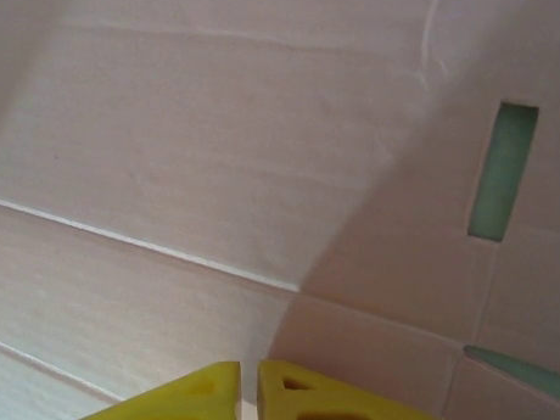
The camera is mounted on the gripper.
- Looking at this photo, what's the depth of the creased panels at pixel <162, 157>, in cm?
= 9.0
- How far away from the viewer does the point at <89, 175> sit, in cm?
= 9.8
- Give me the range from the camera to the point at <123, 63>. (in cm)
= 8.8
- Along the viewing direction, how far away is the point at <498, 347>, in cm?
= 7.7
